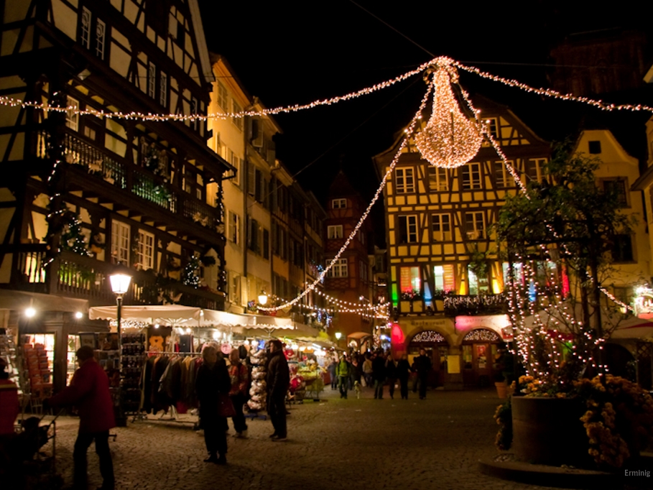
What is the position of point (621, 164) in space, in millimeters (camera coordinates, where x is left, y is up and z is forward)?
(-14424, 3923, 34597)

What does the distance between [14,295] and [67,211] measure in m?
5.30

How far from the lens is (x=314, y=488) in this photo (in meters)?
8.35

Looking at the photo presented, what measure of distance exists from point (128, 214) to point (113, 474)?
14750 millimetres

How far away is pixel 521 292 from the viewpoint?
13173mm

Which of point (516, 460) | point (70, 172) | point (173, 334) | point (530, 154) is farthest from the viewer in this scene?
point (530, 154)

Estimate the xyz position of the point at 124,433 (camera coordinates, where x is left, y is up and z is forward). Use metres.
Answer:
(3.92, -3.66, 13.66)

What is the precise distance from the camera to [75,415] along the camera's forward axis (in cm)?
1712

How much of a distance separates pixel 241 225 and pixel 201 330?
35.2 feet

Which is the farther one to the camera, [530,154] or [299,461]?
[530,154]

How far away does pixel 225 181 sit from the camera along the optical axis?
30284mm

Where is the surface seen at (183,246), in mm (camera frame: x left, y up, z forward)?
(5274, -40, 25950)

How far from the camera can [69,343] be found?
1830cm

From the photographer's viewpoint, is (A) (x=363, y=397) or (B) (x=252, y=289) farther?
(B) (x=252, y=289)

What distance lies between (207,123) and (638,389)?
72.6ft

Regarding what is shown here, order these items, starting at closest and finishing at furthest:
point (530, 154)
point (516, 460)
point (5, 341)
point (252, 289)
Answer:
1. point (516, 460)
2. point (5, 341)
3. point (252, 289)
4. point (530, 154)

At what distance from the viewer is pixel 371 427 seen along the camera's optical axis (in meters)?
15.3

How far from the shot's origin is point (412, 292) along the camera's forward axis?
128ft

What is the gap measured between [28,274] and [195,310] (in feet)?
15.2

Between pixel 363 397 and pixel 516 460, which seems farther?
pixel 363 397

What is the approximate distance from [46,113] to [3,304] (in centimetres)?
720

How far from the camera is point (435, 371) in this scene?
3579cm

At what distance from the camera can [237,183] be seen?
3185 centimetres
